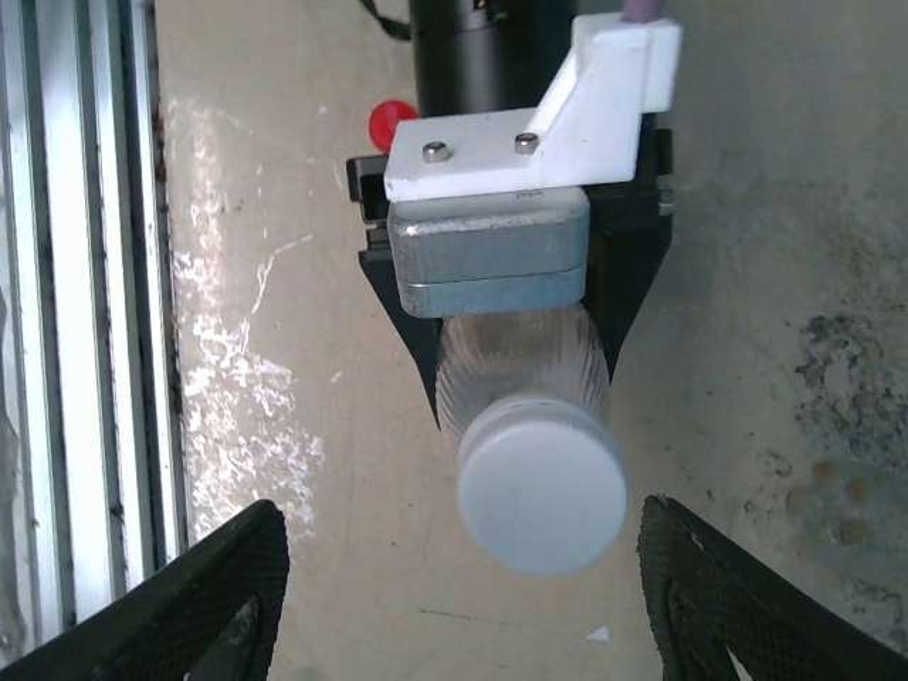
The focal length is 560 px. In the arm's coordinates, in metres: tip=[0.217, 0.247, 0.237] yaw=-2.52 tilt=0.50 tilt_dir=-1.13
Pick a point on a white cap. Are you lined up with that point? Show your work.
White cap: pixel (541, 491)
Going straight down, the gripper lands at: (450, 482)
Gap right in the picture ≈ 0.021 m
Gap up in the picture ≈ -0.002 m
Picture right, in the arm's axes = (cos(yaw), sin(yaw)) = (cos(-2.52), sin(-2.52)) = (-0.813, -0.582)
Picture up, in the arm's axes = (-sin(yaw), cos(yaw)) = (0.582, -0.813)
Move = gap right × picture right + gap up × picture up = 0.021 × (-0.813, -0.582) + (-0.002) × (0.582, -0.813) = (-0.018, -0.011) m
Goal = tip + move = (0.217, 0.247) + (-0.018, -0.011) = (0.199, 0.236) m
Length of the move = √((-0.018)² + (-0.011)²) = 0.021 m
Lined up (within 0.02 m)? 0.021 ≥ 0.02, so no
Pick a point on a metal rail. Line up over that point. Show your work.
Metal rail: pixel (71, 284)
Going straight down, the gripper lands at: (450, 482)
Gap right in the picture ≈ -0.203 m
Gap up in the picture ≈ 0.068 m
Picture right, in the arm's axes = (cos(yaw), sin(yaw)) = (cos(-2.52), sin(-2.52)) = (-0.813, -0.582)
Picture up, in the arm's axes = (-sin(yaw), cos(yaw)) = (0.582, -0.813)
Move = gap right × picture right + gap up × picture up = -0.203 × (-0.813, -0.582) + 0.068 × (0.582, -0.813) = (0.205, 0.063) m
Goal = tip + move = (0.217, 0.247) + (0.205, 0.063) = (0.422, 0.310) m
Length of the move = √(0.205² + 0.063²) = 0.214 m
Lined up to begin with (within 0.02 m)? 0.214 ≥ 0.02, so no
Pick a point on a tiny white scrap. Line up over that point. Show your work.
Tiny white scrap: pixel (599, 634)
Going straight down, the gripper lands at: (450, 482)
Gap right in the picture ≈ 0.103 m
Gap up in the picture ≈ -0.145 m
Picture right, in the arm's axes = (cos(yaw), sin(yaw)) = (cos(-2.52), sin(-2.52)) = (-0.813, -0.582)
Picture up, in the arm's axes = (-sin(yaw), cos(yaw)) = (0.582, -0.813)
Move = gap right × picture right + gap up × picture up = 0.103 × (-0.813, -0.582) + (-0.145) × (0.582, -0.813) = (-0.168, 0.058) m
Goal = tip + move = (0.217, 0.247) + (-0.168, 0.058) = (0.049, 0.305) m
Length of the move = √((-0.168)² + 0.058²) = 0.178 m
Lined up to begin with (within 0.02 m)? 0.178 ≥ 0.02, so no
